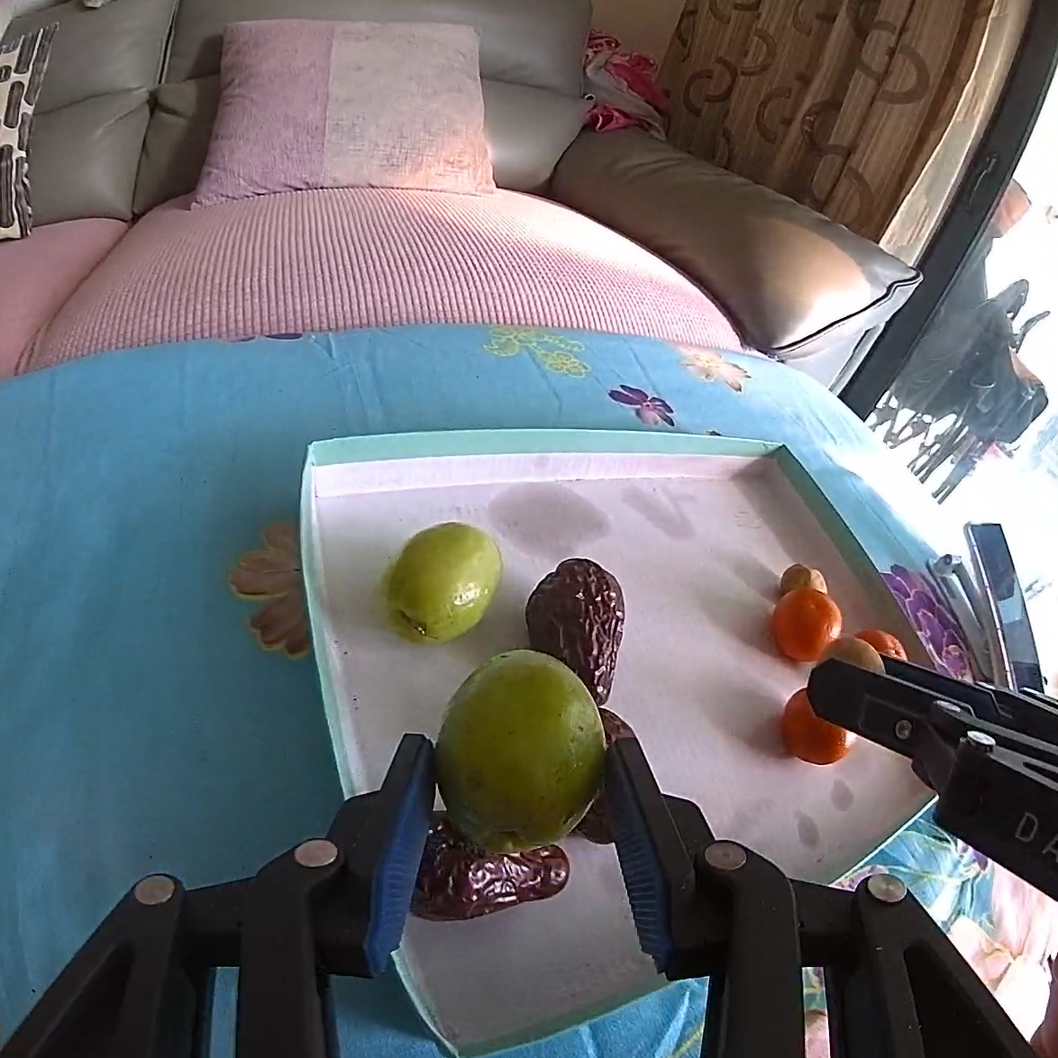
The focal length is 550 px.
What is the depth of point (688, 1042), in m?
0.140
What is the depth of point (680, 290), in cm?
54.6
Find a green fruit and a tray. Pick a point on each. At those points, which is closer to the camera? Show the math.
Green fruit: at (521, 739), depth: about 11.0 cm
Tray: at (696, 524), depth: about 29.5 cm
Compare the depths: 11.0 < 29.5
Closer: green fruit
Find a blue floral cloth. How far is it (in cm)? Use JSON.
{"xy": [50, 686], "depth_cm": 15.7}
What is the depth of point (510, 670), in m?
0.121
